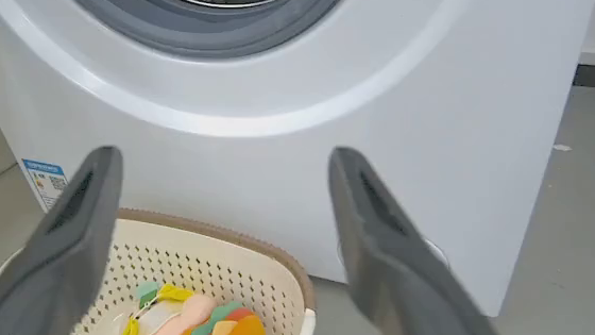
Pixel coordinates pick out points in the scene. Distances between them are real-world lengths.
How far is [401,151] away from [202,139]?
19.4 centimetres

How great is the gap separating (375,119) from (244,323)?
24.2 cm

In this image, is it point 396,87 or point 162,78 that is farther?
point 162,78

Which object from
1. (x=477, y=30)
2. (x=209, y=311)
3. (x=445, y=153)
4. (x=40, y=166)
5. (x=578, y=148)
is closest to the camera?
(x=477, y=30)

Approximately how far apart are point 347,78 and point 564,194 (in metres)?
0.455

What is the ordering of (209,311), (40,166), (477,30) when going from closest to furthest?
(477,30) → (209,311) → (40,166)

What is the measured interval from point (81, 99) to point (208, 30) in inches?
6.96

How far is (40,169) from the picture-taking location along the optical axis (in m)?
0.653

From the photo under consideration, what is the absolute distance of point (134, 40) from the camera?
1.628 feet

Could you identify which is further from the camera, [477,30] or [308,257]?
[308,257]

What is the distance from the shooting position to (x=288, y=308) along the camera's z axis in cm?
53.9

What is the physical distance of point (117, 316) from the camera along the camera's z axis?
62.1 cm

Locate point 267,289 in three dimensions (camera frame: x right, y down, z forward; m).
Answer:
(-0.033, 0.123, 0.544)

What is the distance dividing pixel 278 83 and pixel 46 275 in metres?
0.415

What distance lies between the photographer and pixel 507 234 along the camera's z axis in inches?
20.02

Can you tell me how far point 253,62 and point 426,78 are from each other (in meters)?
0.150

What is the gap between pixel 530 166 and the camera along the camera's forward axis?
0.451 m

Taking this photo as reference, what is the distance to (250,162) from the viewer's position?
0.534m

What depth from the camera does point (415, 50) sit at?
1.358 feet

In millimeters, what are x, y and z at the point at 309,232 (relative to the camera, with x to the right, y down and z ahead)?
(11, 69, 583)

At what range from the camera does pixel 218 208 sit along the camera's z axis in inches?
23.60

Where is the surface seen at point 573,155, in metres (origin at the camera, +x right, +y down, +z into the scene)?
(0.394, -0.019, 0.825)

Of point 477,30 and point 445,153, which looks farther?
point 445,153
